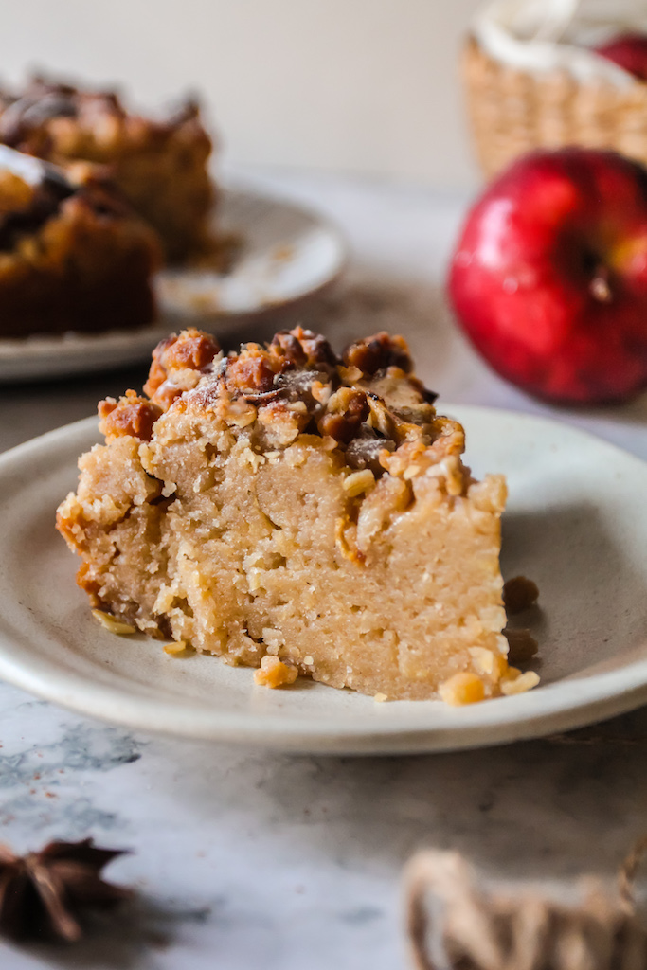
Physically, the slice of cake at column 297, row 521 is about 11.0 centimeters in length.
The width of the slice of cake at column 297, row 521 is 7.8 centimeters.
